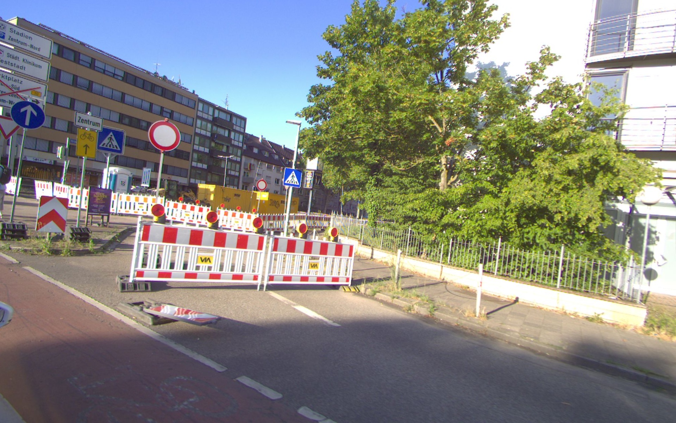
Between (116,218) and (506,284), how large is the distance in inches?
647

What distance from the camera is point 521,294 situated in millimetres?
8176

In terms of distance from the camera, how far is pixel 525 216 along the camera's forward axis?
891cm

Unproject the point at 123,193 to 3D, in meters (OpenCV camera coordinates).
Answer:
(-12.61, -1.53, 20.24)

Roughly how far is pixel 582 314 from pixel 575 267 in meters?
1.19

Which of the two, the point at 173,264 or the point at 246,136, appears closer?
the point at 173,264

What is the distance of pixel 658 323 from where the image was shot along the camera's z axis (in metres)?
6.59

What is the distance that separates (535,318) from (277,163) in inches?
3014

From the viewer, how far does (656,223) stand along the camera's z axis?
34.4ft

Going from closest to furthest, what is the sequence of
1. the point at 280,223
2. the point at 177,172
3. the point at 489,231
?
the point at 489,231
the point at 280,223
the point at 177,172

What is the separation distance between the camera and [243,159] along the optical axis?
6993 cm

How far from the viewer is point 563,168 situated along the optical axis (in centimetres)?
838

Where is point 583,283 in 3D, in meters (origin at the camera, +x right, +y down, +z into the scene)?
(5.73, 1.40, 8.17)

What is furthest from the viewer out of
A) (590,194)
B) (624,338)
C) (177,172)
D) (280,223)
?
(177,172)

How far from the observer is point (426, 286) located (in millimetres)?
8747

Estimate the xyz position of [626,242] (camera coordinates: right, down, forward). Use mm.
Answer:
(7600, 549, 9187)

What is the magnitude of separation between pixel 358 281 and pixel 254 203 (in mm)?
32163

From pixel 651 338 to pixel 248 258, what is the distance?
9386 millimetres

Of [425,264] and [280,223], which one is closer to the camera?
[425,264]

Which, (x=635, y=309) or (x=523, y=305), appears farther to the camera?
(x=523, y=305)

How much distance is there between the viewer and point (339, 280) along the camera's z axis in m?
7.73

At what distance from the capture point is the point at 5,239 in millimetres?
7379

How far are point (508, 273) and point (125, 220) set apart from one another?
52.0 feet
